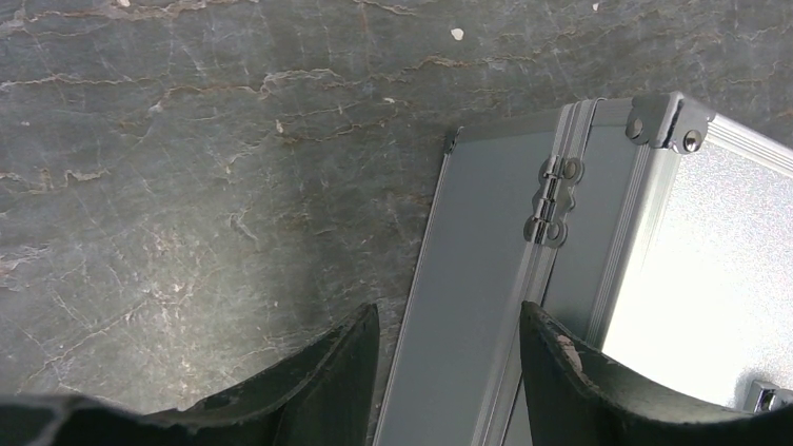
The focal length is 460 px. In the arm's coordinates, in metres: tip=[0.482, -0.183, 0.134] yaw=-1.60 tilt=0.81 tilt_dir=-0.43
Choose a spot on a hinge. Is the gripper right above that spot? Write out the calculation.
Hinge: at (562, 169)
Spot straight below the gripper: (368, 257)
Error right in the picture ≈ 0.040 m
Error up in the picture ≈ 0.046 m
Picture right, in the arm's axes = (cos(yaw), sin(yaw)) = (cos(-1.60), sin(-1.60)) = (-0.029, -1.000)
Picture up, in the arm's axes = (-sin(yaw), cos(yaw)) = (1.000, -0.029)
Move = error right · picture right + error up · picture up = 0.040 · (-0.029, -1.000) + 0.046 · (1.000, -0.029) = (0.045, -0.041) m
Target = tip + move = (0.482, -0.183) + (0.045, -0.041) = (0.527, -0.224) m
Distance to move = √(0.045² + (-0.041)²) = 0.061 m
Lined up (within 0.02 m)? 0.061 ≥ 0.02, so no
